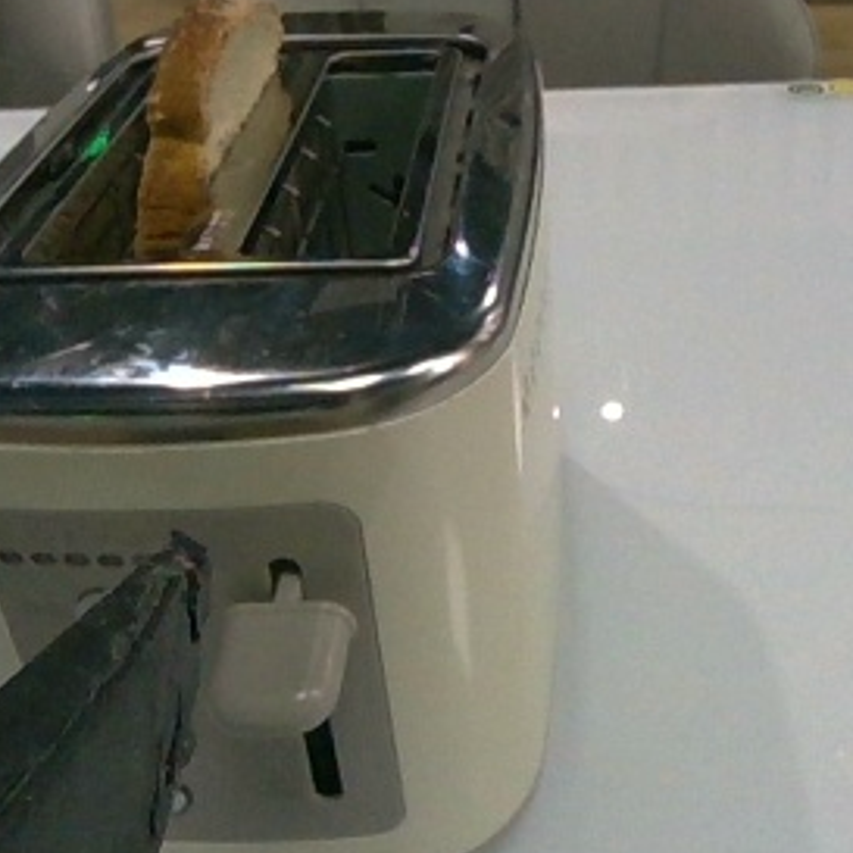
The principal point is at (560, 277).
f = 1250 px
Q: Relative to the camera, where is the lever? Axes are x right, y down, z forward; units are centimetres.
A: [-5.6, 7.7, 25.3]
